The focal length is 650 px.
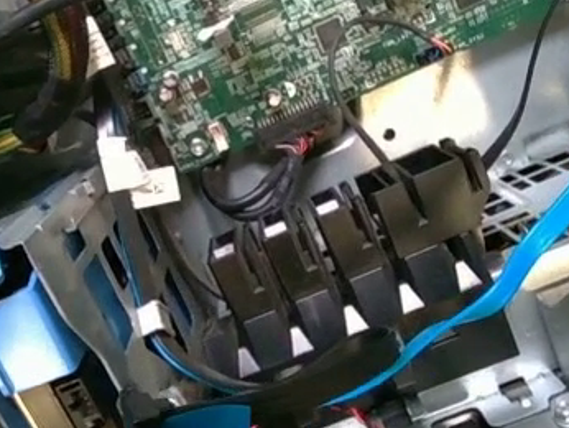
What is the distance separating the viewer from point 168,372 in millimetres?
234

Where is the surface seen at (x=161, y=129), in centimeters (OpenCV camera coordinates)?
(-5.6, -3.9, 29.0)

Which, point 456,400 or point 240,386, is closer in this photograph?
point 240,386

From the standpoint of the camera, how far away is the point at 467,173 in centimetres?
23.1

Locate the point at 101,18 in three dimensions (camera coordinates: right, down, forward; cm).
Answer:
(-7.9, -8.4, 27.1)

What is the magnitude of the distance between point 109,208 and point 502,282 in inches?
5.44

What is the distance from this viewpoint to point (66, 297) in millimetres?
170

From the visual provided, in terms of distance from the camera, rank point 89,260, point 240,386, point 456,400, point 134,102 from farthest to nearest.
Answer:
point 134,102 > point 456,400 > point 240,386 > point 89,260

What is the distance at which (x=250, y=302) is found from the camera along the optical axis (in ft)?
0.767

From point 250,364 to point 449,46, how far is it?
0.152 m

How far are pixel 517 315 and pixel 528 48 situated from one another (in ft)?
0.441

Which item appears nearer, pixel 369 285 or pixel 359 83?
pixel 369 285

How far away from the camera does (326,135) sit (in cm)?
30.9

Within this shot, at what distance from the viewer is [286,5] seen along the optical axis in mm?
281

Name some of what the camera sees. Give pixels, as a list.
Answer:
- flat blue cable [500,287]

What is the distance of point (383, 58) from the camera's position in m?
0.291

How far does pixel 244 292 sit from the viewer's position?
9.18 inches

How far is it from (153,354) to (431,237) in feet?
0.346
